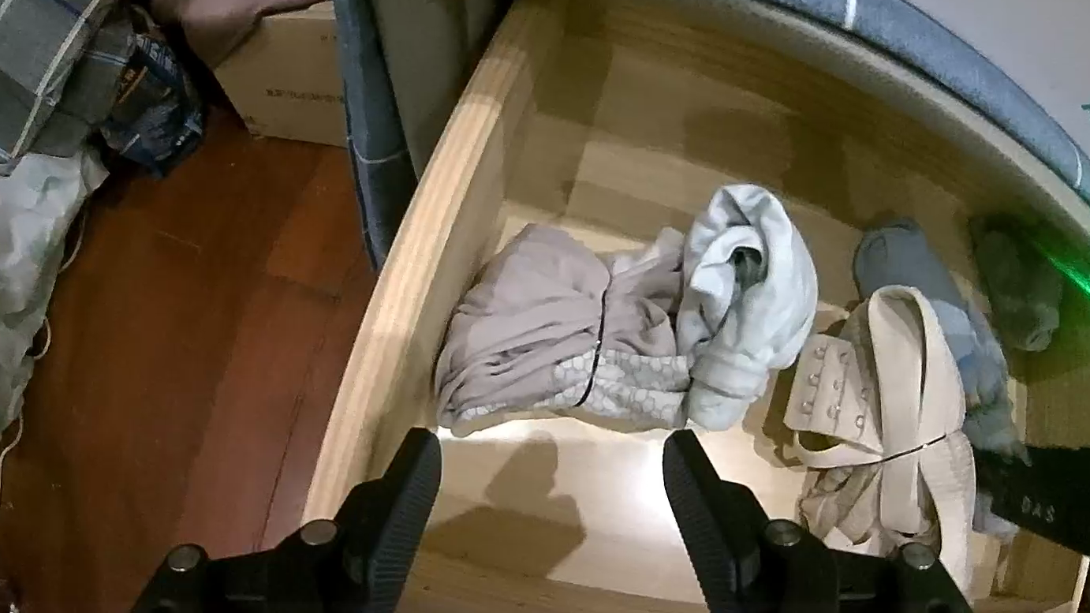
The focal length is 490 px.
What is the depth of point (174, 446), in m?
0.455
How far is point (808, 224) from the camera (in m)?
0.244
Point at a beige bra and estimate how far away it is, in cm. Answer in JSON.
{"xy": [879, 387], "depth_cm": 16.3}
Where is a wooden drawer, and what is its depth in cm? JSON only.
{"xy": [603, 117], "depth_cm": 24.9}
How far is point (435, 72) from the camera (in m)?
0.168
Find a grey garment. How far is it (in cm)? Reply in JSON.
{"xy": [528, 330], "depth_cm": 16.3}
